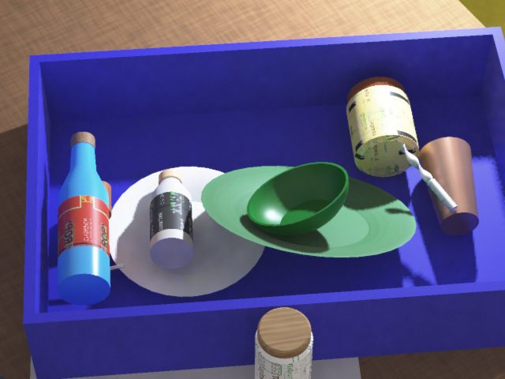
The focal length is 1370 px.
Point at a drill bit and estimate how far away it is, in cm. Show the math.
Position in the image: (430, 181)
Opposite edges: (401, 147), (454, 210)
Size in pixels = sqrt((454 - 401)^2 + (210 - 147)^2) = 82 px
Actual size ≈ 10.3 cm
Depth = focal length * actual size / size in pixels = 1370 * 10.3 / 82 = 172.1 cm
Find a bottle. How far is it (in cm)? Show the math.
Position in the image: (170, 222)
Opposite edges: (150, 219), (192, 219)
Size in pixels = 192 - 150 = 42 px
Actual size ≈ 5.0 cm
Depth = focal length * actual size / size in pixels = 1370 * 5.0 / 42 = 163.1 cm
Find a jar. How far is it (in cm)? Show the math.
Position in the image: (380, 126)
Opposite edges: (374, 78), (390, 175)
Size in pixels = sqrt((390 - 374)^2 + (175 - 78)^2) = 98 px
Actual size ≈ 12.6 cm
Depth = focal length * actual size / size in pixels = 1370 * 12.6 / 98 = 176.1 cm
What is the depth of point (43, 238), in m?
1.620
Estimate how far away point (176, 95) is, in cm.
178.6
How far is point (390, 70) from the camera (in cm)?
178.4
